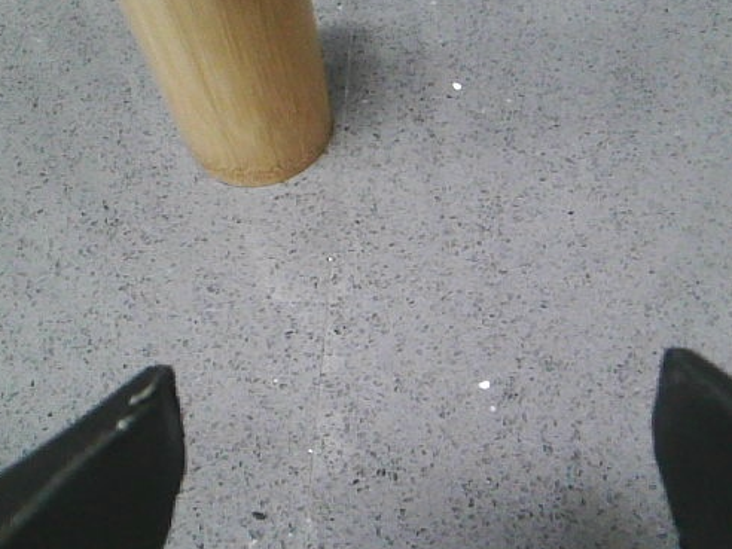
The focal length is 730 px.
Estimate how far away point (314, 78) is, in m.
0.35
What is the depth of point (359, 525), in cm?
28.8
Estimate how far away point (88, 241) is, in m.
0.37
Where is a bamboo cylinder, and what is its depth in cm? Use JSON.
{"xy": [228, 39], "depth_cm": 29.8}
